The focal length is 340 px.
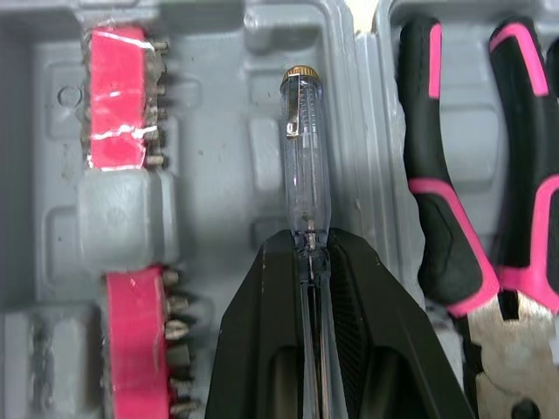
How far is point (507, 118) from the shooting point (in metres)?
0.116

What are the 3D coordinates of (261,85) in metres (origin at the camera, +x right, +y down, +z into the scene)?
(-0.005, -0.042, 0.113)

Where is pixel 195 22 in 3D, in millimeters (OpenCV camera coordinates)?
(-27, -63, 110)

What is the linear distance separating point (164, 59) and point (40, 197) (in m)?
0.061

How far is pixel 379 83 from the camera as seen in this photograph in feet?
0.356

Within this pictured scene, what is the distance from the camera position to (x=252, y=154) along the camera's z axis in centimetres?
11.1

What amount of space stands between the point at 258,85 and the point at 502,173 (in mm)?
90

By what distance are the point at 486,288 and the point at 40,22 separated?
0.539ft

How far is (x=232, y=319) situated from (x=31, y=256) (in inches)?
3.27

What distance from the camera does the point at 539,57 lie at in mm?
109

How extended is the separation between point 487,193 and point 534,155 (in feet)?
0.059

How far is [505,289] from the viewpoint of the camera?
0.350ft

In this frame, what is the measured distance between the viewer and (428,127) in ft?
0.354

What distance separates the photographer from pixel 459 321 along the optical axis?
0.105 meters

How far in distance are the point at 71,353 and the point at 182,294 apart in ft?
0.124

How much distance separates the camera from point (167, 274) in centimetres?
10.2

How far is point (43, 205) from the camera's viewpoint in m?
0.109

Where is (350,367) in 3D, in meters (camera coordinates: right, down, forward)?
(0.015, 0.032, 0.069)
